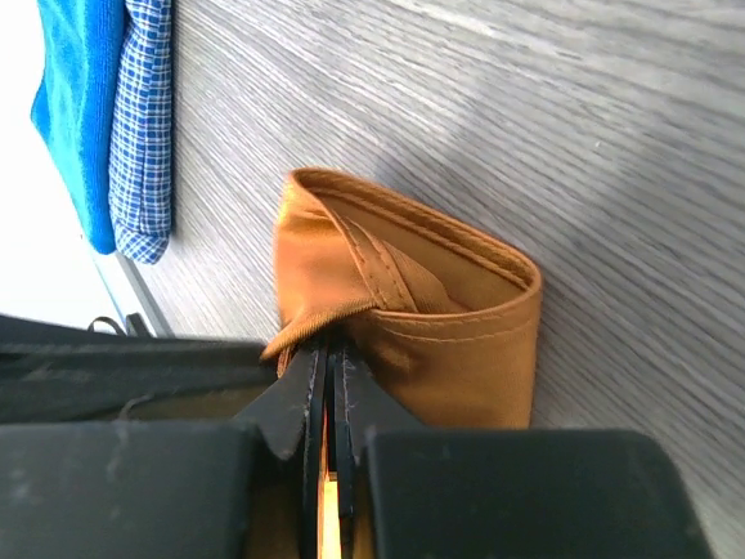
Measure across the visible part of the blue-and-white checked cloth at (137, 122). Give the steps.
Real size ≈ 3.1 cm
Edge pixels: (112, 122), (172, 123)
Apparent size = sqrt((172 - 112)^2 + (123 - 122)^2) = 60 px
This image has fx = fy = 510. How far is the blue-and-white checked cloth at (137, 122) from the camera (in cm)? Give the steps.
Depth = focal length * real size / apparent size = 510 * 3.1 / 60 = 26.4 cm
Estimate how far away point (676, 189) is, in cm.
8.5
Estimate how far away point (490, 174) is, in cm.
11.5
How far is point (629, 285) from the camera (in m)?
0.095
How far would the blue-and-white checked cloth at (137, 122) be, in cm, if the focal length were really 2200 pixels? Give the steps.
Depth = focal length * real size / apparent size = 2200 * 3.1 / 60 = 113.7 cm
